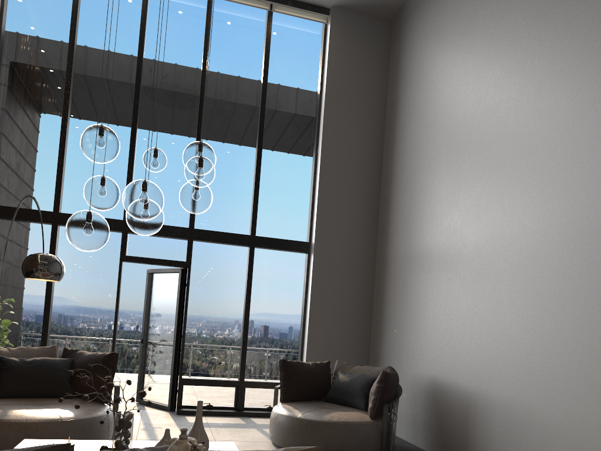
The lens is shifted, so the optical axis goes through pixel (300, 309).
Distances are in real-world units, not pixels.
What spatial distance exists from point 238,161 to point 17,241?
3.10 metres

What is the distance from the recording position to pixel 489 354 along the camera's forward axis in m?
4.76

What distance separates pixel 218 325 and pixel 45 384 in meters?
2.70

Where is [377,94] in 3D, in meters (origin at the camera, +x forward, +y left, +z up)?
(7.61, -1.14, 3.18)

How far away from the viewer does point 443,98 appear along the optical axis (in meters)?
6.00

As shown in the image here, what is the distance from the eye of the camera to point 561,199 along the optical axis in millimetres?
4040

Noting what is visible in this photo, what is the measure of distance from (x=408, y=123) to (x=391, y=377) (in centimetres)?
357

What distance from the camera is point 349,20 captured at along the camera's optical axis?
24.7ft

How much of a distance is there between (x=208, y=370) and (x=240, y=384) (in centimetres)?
49

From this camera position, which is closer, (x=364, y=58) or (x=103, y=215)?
(x=103, y=215)

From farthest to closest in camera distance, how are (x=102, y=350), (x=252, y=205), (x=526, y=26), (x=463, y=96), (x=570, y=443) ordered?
(x=252, y=205) > (x=102, y=350) > (x=463, y=96) > (x=526, y=26) > (x=570, y=443)

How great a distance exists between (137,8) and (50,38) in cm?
121

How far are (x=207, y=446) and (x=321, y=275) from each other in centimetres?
443

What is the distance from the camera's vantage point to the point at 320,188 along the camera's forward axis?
735cm

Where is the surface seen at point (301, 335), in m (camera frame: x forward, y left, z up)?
(7.45, -0.01, -0.37)

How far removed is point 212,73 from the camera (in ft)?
23.8

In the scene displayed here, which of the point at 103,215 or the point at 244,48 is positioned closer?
the point at 103,215

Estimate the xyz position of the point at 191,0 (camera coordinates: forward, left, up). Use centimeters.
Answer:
(720, 153, 432)

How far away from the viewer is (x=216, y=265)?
7223 millimetres

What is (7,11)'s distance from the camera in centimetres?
660

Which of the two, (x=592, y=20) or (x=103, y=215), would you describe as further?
(x=103, y=215)

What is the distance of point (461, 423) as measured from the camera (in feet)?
16.8

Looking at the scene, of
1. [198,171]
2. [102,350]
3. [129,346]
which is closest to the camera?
[198,171]
